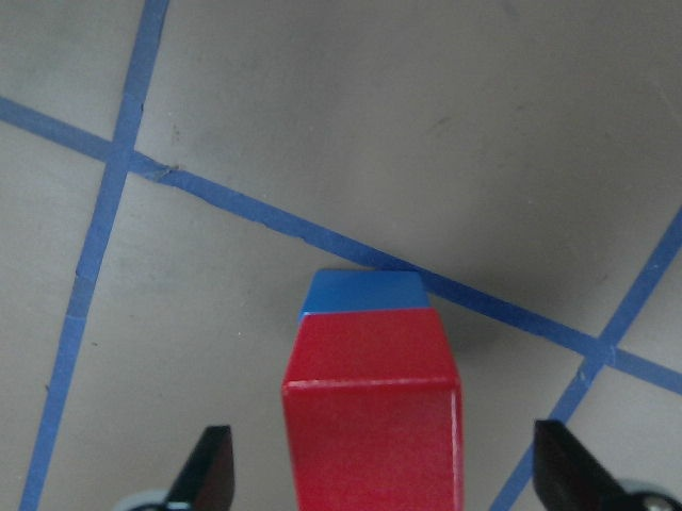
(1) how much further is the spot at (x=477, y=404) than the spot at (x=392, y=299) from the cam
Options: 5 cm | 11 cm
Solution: 5 cm
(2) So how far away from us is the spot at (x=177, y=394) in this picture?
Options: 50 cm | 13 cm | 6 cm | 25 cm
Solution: 25 cm
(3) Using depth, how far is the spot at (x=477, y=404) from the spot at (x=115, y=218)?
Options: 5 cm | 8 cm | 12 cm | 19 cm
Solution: 19 cm
